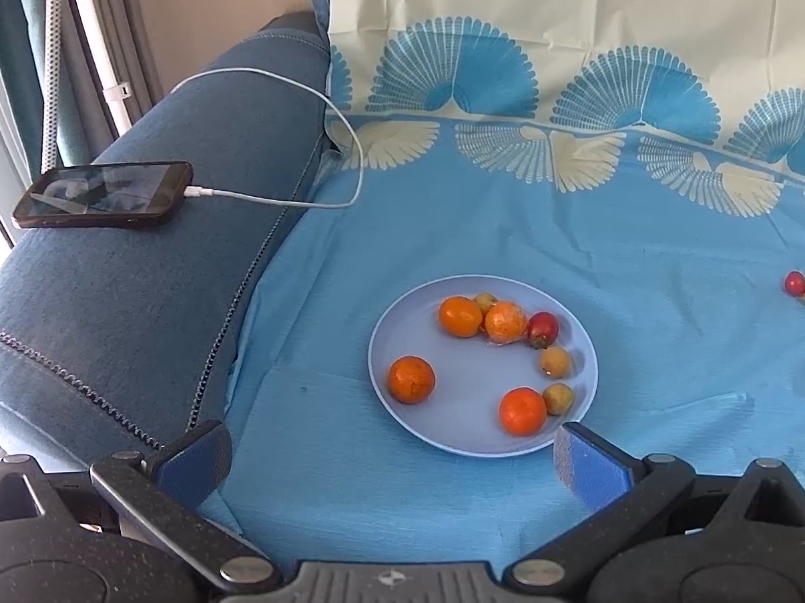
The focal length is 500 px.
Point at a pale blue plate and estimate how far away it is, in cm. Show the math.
Pixel: (478, 373)
Opposite edges: (369, 361), (597, 371)
Size in the image = √((597 − 369)² + (371 − 361)²) = 228 px
Actual size ≈ 19.9 cm
Distance from the camera = focal length × actual size ÷ size in the image = 500 × 19.9 ÷ 228 = 43.6 cm
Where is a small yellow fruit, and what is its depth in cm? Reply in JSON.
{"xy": [556, 361], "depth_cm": 41.6}
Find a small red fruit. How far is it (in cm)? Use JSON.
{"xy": [541, 325], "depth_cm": 44.3}
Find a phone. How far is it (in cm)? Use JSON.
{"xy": [96, 195], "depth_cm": 35.3}
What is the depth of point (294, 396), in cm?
42.0
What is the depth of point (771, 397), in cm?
37.6
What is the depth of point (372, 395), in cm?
42.0
